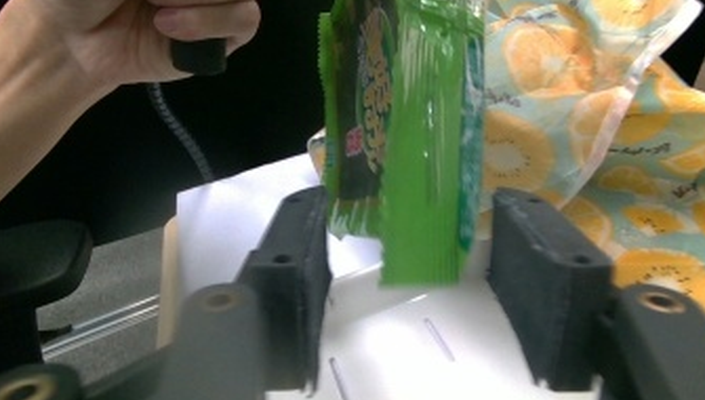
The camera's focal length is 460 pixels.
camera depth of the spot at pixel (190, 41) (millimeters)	228
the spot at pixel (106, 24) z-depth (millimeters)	225
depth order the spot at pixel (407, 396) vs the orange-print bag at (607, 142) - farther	spot at pixel (407, 396)
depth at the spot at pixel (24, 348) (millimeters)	363
